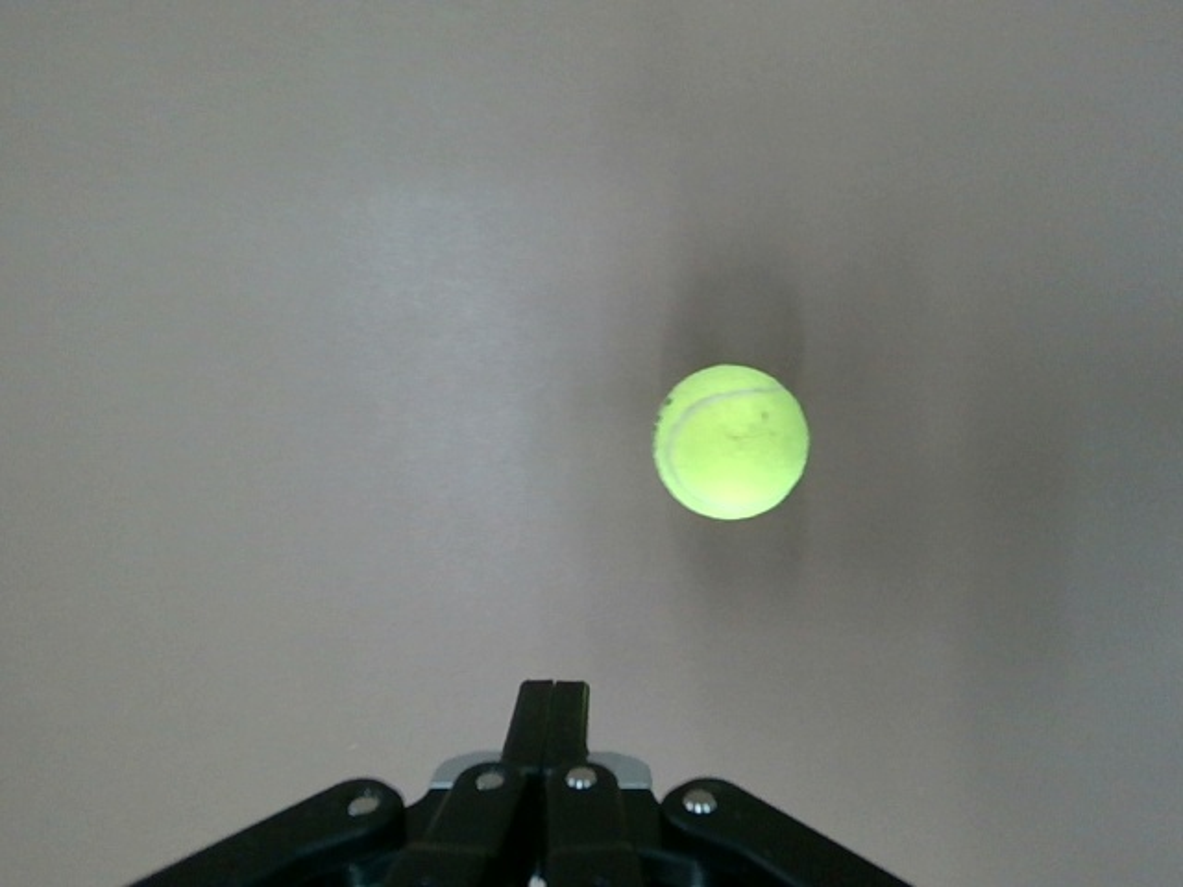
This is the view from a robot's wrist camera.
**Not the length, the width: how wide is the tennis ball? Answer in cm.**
Approx. 5.8 centimetres.

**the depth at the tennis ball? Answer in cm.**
Approx. 26.5 centimetres.

